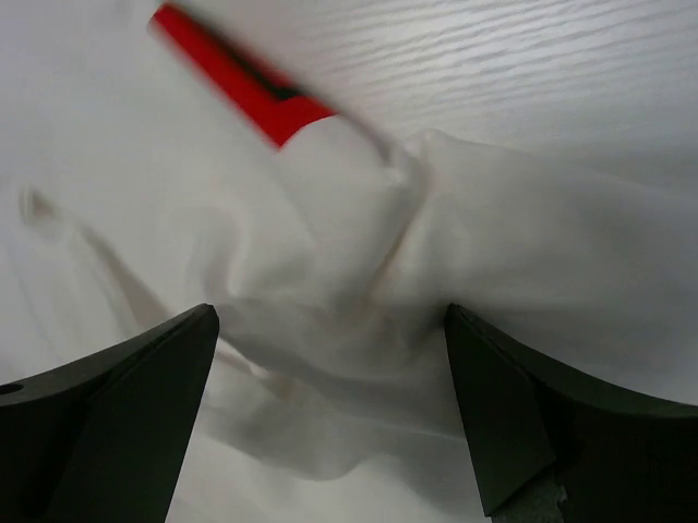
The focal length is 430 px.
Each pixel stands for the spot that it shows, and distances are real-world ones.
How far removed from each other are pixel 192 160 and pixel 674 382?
18.4cm

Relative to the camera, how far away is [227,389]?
0.194 metres

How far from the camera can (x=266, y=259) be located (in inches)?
6.10

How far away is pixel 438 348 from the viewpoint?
0.493ft

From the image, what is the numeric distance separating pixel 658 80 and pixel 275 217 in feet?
0.391

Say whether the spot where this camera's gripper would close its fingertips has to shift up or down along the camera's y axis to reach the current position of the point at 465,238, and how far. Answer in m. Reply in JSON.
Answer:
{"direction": "up", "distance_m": 0.026}

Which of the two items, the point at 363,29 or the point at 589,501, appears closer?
the point at 589,501

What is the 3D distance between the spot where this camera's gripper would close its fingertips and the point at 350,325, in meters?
0.008

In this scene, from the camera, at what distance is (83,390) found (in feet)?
0.246

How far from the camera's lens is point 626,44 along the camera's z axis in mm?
107

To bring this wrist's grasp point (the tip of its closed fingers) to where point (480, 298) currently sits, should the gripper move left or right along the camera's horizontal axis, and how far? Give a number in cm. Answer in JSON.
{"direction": "right", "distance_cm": 4.9}

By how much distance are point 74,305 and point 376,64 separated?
0.686 feet

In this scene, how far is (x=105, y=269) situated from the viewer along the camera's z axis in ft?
0.699

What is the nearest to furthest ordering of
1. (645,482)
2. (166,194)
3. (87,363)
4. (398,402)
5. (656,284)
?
(645,482) < (87,363) < (656,284) < (398,402) < (166,194)

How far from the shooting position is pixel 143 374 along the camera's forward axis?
96 millimetres

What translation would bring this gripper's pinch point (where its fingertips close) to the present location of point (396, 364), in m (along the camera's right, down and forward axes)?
(0.023, 0.018, 0.003)

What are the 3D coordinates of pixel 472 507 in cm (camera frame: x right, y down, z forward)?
(4.9, 9.5, 16.8)

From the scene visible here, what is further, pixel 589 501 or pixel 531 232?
pixel 531 232

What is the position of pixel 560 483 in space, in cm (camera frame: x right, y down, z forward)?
(3.6, 3.6, 7.1)

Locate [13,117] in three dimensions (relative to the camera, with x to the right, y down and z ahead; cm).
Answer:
(-16.5, -7.4, 20.7)

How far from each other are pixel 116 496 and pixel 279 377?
0.314ft

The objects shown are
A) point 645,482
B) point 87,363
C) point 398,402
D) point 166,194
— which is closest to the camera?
point 645,482

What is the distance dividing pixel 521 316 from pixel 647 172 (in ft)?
0.175

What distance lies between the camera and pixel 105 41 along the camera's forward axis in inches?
6.74

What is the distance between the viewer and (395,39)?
0.420 feet

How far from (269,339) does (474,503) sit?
104 millimetres

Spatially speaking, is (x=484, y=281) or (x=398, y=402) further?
(x=398, y=402)
